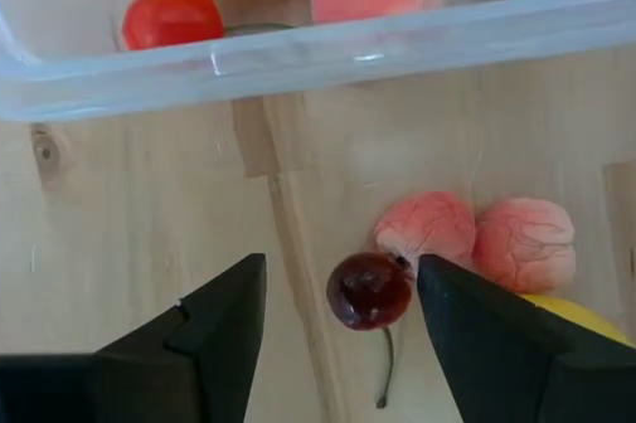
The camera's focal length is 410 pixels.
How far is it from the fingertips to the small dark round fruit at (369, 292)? Around 9 millimetres, I'd say.
